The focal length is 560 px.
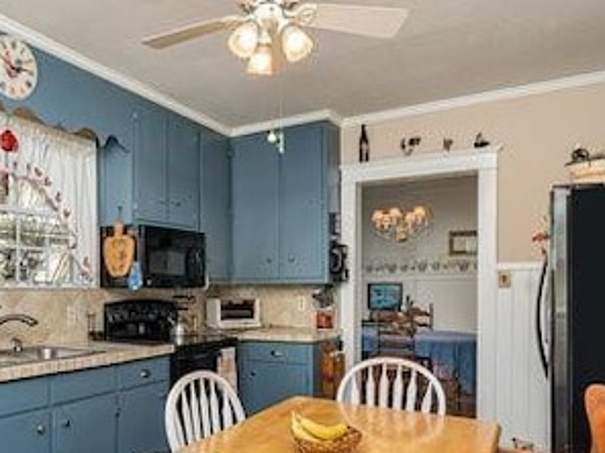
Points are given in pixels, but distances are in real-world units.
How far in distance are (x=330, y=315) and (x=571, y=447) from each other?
7.07ft

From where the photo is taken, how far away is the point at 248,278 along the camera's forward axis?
14.8 ft

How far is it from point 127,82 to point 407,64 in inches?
66.3

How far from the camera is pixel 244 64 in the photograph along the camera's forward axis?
3.41 meters

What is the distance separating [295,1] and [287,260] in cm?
260

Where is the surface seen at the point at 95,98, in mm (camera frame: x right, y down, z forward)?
(-1222, -747, 3174)

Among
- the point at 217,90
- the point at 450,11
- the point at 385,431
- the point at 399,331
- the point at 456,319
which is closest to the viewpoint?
the point at 385,431

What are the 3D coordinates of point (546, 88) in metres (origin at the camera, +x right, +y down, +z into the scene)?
(1.50, -0.86, 4.11)

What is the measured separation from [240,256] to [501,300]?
75.2 inches

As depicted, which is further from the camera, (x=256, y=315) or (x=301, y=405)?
(x=256, y=315)

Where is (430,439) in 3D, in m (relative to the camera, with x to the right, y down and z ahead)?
(0.40, 0.71, 1.89)

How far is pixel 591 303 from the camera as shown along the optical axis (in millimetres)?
2657

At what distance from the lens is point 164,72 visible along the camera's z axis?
3.43 meters

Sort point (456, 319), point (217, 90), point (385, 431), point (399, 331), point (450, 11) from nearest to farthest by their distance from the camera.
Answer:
point (385, 431) < point (450, 11) < point (217, 90) < point (399, 331) < point (456, 319)

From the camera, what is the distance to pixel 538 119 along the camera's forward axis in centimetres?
412

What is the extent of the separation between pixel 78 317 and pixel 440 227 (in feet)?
17.5

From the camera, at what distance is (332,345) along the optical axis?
4.34 meters

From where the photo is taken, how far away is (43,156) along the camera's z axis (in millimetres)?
3124

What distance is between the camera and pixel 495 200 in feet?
13.6

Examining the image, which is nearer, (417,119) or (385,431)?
(385,431)

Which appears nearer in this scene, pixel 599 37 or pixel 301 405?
pixel 301 405

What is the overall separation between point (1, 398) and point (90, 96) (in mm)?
1813

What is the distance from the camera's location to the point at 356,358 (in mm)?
4532
